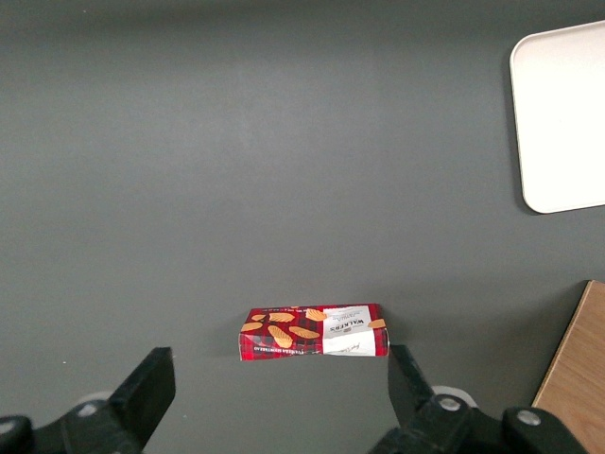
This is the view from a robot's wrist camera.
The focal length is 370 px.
(1) Give the pixel coordinates of the tray. Not visible? Then just say 'N/A'.
Solution: (568, 123)
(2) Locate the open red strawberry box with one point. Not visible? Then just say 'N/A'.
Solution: N/A
(3) I want to know how far the cookie box @ (314, 332) is from the surface at (477, 350). Not visible? Then just say 'N/A'.
Solution: 28.5 cm
